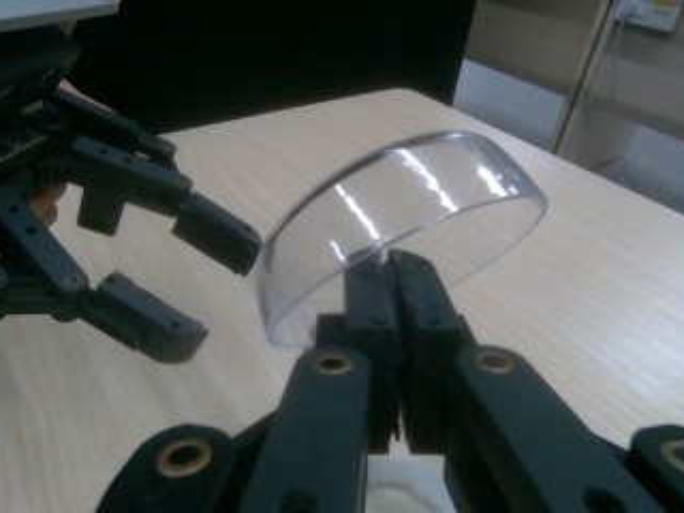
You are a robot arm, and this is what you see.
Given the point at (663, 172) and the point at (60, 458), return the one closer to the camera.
point at (60, 458)

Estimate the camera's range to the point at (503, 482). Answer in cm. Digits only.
5.2

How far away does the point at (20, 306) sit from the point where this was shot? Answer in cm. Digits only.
15.2

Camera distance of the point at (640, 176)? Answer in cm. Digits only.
182.0

